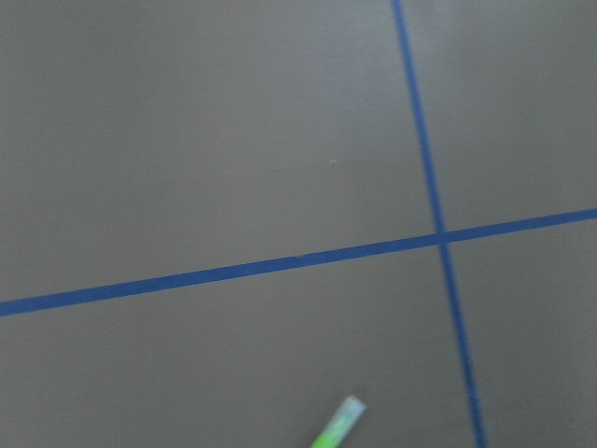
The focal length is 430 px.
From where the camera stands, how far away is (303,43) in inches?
14.31

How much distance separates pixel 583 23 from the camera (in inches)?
17.55

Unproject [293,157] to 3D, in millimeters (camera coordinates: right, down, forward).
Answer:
(-4, -55, 345)

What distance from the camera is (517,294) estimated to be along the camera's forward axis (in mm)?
373

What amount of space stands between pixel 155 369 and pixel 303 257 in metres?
0.131

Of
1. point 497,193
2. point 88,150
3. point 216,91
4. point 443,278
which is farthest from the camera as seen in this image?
point 497,193

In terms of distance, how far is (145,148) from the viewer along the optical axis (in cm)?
31.7

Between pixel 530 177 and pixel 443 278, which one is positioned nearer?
pixel 443 278

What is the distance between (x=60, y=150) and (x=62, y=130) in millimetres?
15

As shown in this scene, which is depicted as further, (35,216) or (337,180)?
(337,180)

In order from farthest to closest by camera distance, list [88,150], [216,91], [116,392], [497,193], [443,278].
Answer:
[497,193] > [443,278] > [216,91] > [88,150] > [116,392]

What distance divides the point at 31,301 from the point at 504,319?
36.0 cm

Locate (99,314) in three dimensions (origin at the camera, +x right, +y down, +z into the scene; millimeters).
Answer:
(-134, 59, 292)

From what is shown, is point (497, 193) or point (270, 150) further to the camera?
point (497, 193)

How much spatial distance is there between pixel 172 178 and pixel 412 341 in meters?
0.224

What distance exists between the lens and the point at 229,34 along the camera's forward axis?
34.8 centimetres

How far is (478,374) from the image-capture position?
13.87 inches

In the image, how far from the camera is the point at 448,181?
376 mm

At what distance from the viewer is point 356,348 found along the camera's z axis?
331 millimetres

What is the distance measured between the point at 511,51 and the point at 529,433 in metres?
0.345

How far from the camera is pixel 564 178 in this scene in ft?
1.334

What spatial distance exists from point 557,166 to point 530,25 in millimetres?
145

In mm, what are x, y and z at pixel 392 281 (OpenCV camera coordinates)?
(75, 45, 348)
